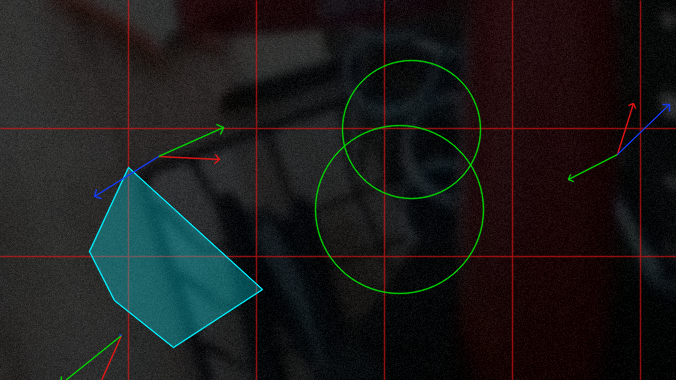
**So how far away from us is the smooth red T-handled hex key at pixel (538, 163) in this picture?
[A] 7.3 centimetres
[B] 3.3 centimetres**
A

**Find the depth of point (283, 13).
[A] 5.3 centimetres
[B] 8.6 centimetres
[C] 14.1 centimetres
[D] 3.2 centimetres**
C

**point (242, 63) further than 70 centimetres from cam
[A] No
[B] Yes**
A

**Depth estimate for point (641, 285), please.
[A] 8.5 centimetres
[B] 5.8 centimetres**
A

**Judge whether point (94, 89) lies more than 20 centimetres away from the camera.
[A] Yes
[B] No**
A

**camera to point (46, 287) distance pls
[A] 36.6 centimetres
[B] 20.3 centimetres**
A

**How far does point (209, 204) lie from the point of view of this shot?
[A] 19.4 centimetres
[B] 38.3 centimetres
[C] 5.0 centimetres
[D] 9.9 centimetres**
B

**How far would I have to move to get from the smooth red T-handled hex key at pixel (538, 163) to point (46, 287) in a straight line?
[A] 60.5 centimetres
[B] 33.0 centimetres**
B

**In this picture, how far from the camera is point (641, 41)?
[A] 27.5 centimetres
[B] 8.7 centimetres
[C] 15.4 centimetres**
C

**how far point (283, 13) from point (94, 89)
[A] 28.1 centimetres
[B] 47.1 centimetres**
A

